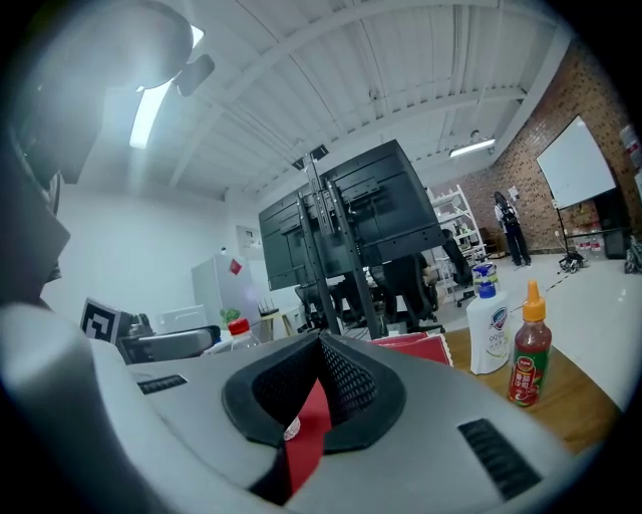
[request] I need to know which is nearer the camera, the surface at (422, 318) or the surface at (326, 274). Format: JSON
[reply] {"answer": "surface at (326, 274)"}
[request] I need to know which is nearer the camera, the bottle located at (242, 339) or the surface at (445, 190). Format: JSON
[reply] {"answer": "bottle located at (242, 339)"}
[request] I need to know which is nearer the camera, the surface at (241, 142) or the surface at (284, 234). Format: JSON
[reply] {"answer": "surface at (284, 234)"}
[request] I need to know which is nearer the camera, the surface at (409, 260) or the surface at (326, 209). Format: JSON
[reply] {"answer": "surface at (326, 209)"}
